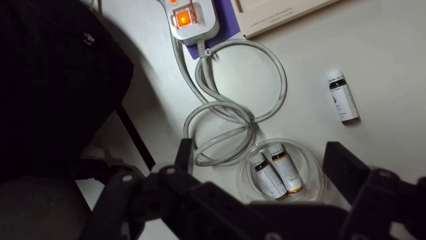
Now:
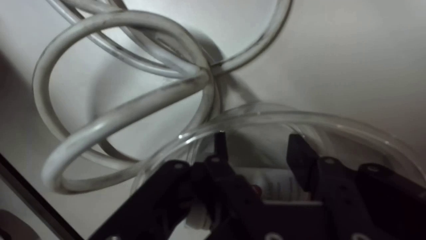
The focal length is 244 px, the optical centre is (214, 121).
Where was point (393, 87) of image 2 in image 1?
[321, 141]
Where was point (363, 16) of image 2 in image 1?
[311, 111]
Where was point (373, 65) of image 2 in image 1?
[314, 130]
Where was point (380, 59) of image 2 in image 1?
[316, 129]
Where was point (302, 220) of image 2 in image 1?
on the gripper
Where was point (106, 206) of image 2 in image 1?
hidden
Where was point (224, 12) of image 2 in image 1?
[256, 99]
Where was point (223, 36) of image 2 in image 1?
[254, 108]
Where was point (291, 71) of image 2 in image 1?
[280, 127]
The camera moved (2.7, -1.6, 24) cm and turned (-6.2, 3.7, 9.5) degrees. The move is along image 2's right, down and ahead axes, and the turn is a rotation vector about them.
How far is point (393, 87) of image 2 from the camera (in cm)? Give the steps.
Match in image 1: (321, 141)
Lens distortion: small
Without the rotation = (321, 141) rotated by (6.2, -3.7, -9.5) degrees = (302, 98)
Shift in x = 302 - 393 = -91 px
Pixels from centre = 302 - 214 = 88 px
Depth = (focal length * move right - pixels from centre * move ahead) / shift = (244 * 2.7 - 88 * 24) / (-91) = (658.8 - 2112) / (-91) = -1453.2 / (-91) = 16.0 cm
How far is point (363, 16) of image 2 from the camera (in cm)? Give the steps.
Match in image 1: (311, 111)
Lens distortion: small
Without the rotation = (311, 111) rotated by (6.2, -3.7, -9.5) degrees = (289, 70)
Shift in x = 289 - 363 = -74 px
Pixels from centre = 289 - 214 = 75 px
Depth = (focal length * move right - pixels from centre * move ahead) / shift = (244 * 2.7 - 75 * 24) / (-74) = (658.8 - 1800) / (-74) = -1141.2 / (-74) = 15.4 cm
